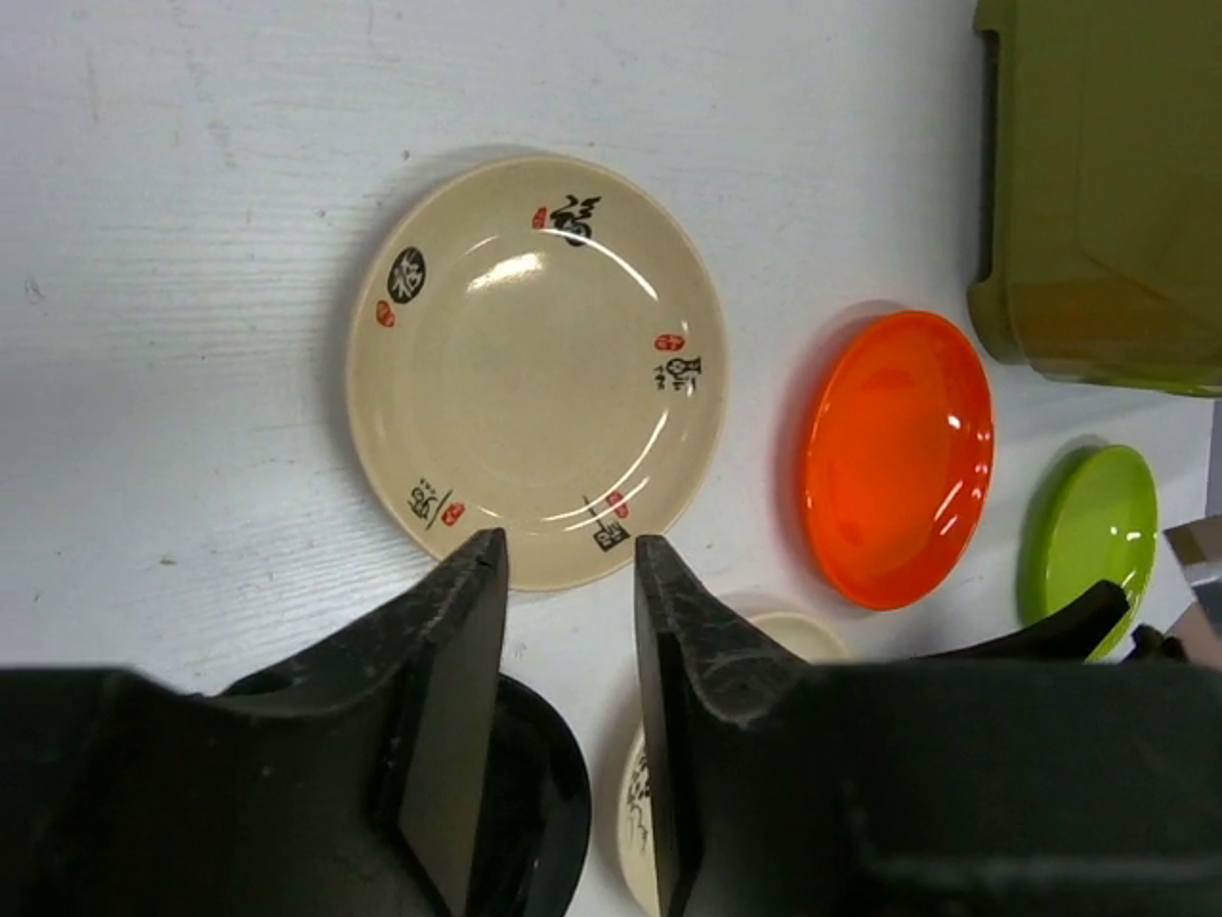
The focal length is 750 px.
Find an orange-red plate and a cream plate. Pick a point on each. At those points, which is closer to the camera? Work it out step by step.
Orange-red plate: at (898, 463), depth ≈ 39.1 cm
Cream plate: at (537, 348), depth ≈ 27.3 cm
Comparison: 27.3 < 39.1
Answer: cream plate
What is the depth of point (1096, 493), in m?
0.506
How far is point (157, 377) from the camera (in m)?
0.213
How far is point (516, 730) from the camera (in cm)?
27.4
